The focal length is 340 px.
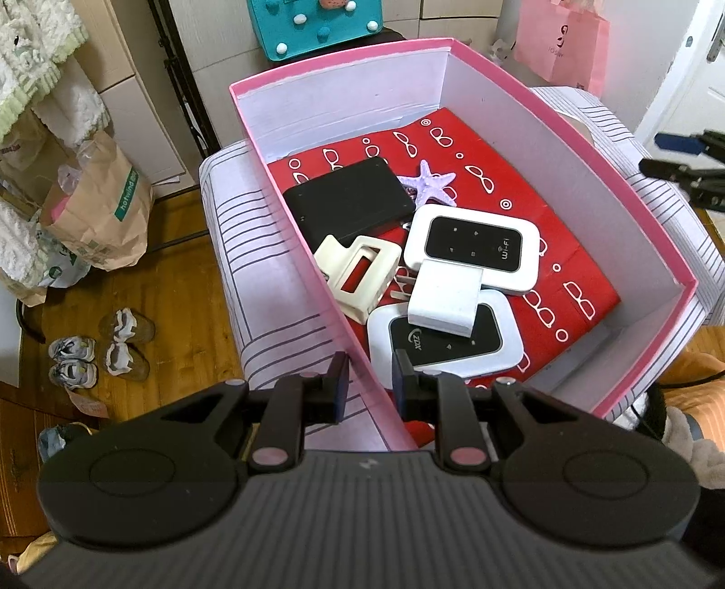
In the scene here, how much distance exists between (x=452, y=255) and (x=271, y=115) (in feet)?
0.592

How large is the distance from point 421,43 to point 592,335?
28.3 centimetres

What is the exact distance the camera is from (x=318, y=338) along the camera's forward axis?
230 mm

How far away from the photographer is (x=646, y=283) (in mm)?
179

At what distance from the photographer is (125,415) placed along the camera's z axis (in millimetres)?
780

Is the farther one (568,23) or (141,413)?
(141,413)

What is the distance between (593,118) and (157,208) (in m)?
1.353

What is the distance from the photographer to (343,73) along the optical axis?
9.52 inches

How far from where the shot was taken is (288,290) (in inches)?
9.74

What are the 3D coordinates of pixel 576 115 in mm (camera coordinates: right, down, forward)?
(306, -239, 380)

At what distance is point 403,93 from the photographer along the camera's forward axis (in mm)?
286

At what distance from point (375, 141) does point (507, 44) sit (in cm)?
106.5

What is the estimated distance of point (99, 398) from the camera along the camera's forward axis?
0.793m

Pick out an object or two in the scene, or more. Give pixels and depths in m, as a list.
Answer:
- black case (351, 200): 0.250 m
- white charger (447, 297): 0.200 m
- purple starfish (428, 181): 0.272 m
- pink box (621, 194): 0.178 m

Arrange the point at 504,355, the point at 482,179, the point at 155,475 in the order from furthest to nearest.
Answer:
the point at 482,179, the point at 504,355, the point at 155,475

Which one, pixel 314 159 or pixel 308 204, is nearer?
pixel 308 204

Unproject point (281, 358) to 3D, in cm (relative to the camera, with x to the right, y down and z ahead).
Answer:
(-5.8, 5.5, 22.6)

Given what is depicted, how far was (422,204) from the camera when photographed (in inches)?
10.34
